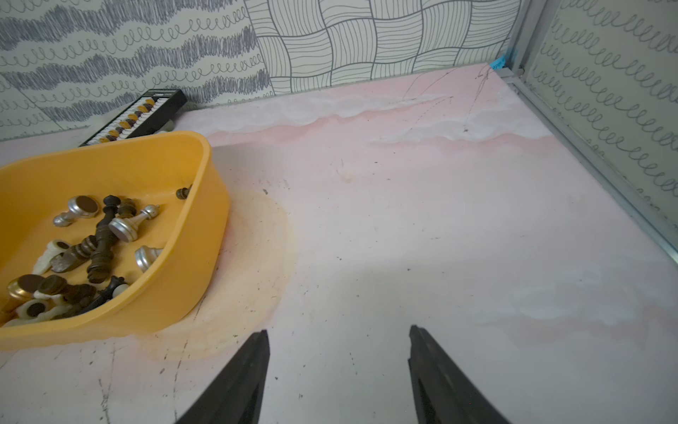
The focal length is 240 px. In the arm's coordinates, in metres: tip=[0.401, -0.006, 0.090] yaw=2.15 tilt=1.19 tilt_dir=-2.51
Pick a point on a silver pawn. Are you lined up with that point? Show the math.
Silver pawn: pixel (123, 227)
Where the gripper would land if lowered straight down: (350, 374)
Gap right in the image ≈ -0.208 m
Gap up in the image ≈ 0.106 m
Image right, in the arm's axes = (cos(yaw), sin(yaw)) = (cos(2.15), sin(2.15)) = (-0.547, 0.837)
Image up, in the arm's axes = (-sin(yaw), cos(yaw)) = (-0.837, -0.547)
Move = gap right × image right + gap up × image up = -0.208 × (-0.547, 0.837) + 0.106 × (-0.837, -0.547) = (0.025, -0.232) m
Target = tip + move = (0.401, -0.006) + (0.025, -0.232) = (0.426, -0.238) m
Length of the move = √(0.025² + (-0.232)²) = 0.233 m
Lined up (within 0.02 m)? 0.233 ≥ 0.02, so no
